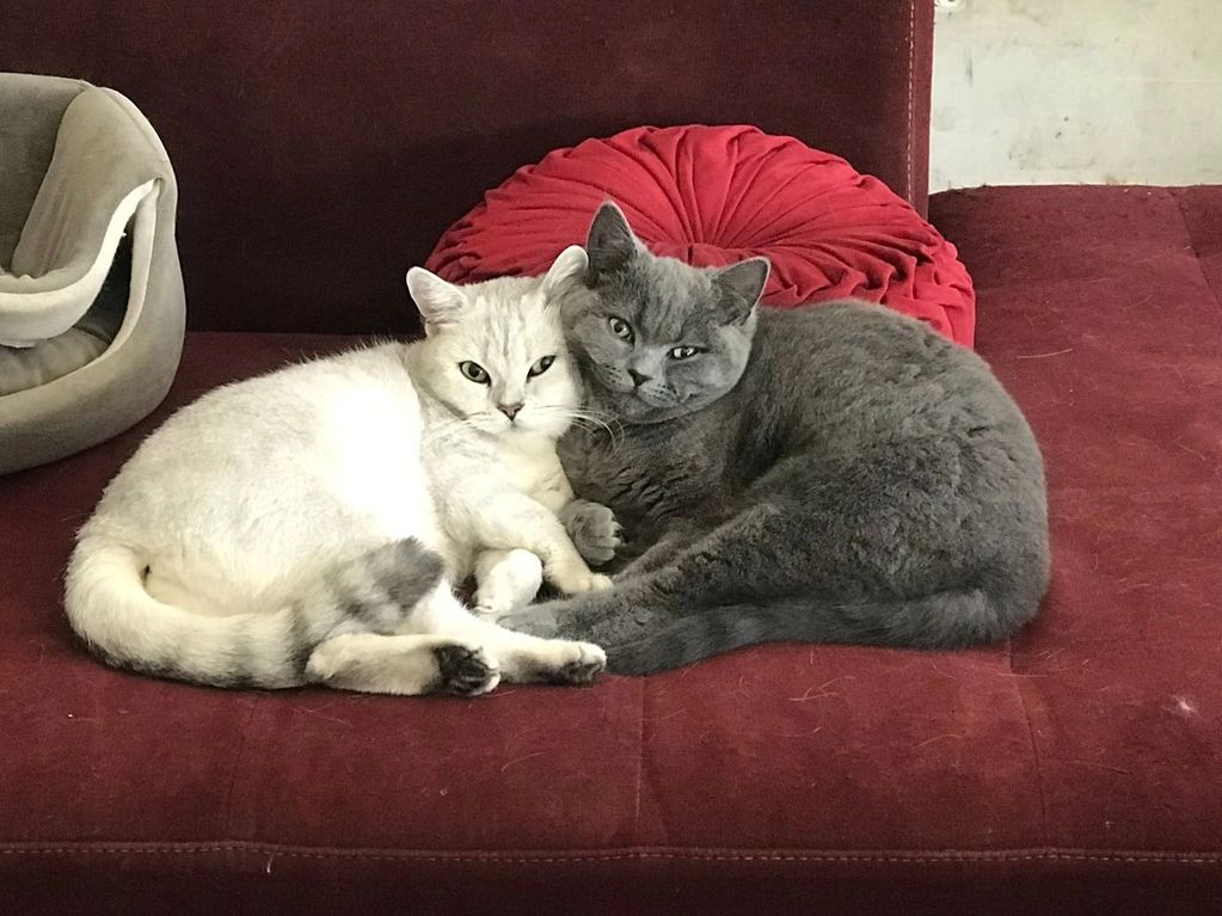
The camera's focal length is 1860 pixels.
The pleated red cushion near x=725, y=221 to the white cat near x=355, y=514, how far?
0.46 m.
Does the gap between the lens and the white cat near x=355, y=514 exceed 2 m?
No.
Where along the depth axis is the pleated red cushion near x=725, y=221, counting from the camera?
1.53 m.
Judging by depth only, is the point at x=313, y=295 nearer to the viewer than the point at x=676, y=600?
No.
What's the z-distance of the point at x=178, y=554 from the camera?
1.19 m.
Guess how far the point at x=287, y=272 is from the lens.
1.68 m.
